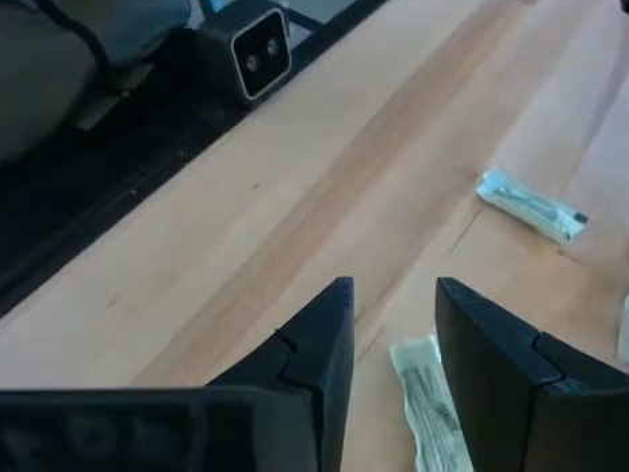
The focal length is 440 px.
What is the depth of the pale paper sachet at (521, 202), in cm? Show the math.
Actual size ~ 5.7 cm
Endpoints: (481, 181), (578, 232)
Apparent size = sqrt((578 - 481)**2 + (232 - 181)**2) = 110 px
Distance from the camera = focal length * actual size / apparent size = 440 * 5.7 / 110 = 22.8 cm
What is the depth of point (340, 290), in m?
0.097
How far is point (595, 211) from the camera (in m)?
0.246
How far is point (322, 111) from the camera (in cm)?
28.3
